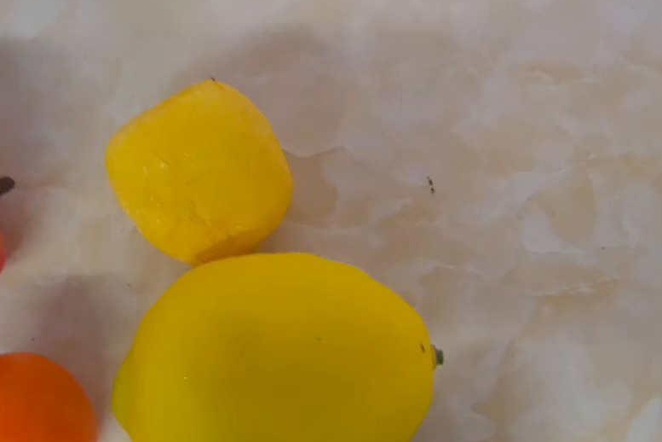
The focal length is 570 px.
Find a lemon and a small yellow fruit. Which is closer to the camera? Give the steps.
Lemon: pixel (272, 395), depth ≈ 13.9 cm
Small yellow fruit: pixel (198, 171), depth ≈ 16.1 cm
Comparison: 13.9 < 16.1
Closer to the camera: lemon
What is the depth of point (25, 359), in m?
0.170
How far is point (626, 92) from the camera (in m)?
0.216
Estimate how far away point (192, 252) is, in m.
0.175
